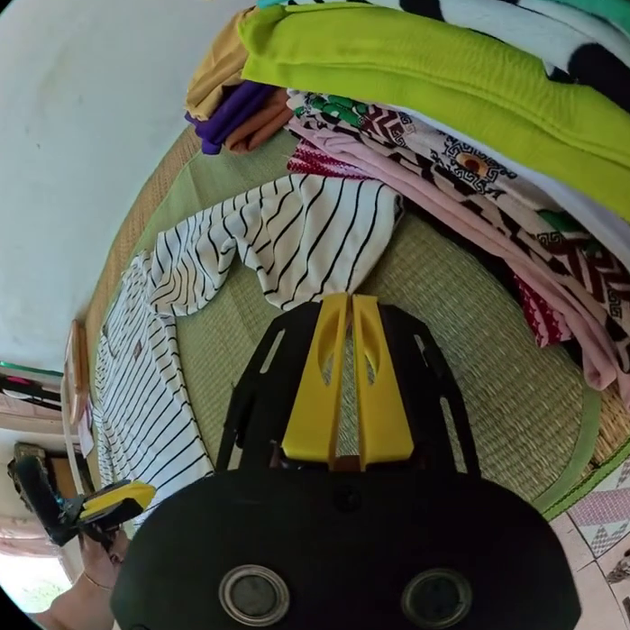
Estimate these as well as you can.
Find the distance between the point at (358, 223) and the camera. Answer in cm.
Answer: 23.4
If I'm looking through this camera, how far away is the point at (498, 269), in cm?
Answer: 15.5
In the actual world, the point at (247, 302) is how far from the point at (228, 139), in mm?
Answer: 273
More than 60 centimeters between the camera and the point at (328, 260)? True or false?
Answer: false
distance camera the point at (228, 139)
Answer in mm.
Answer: 337
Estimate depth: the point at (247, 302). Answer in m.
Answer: 0.293
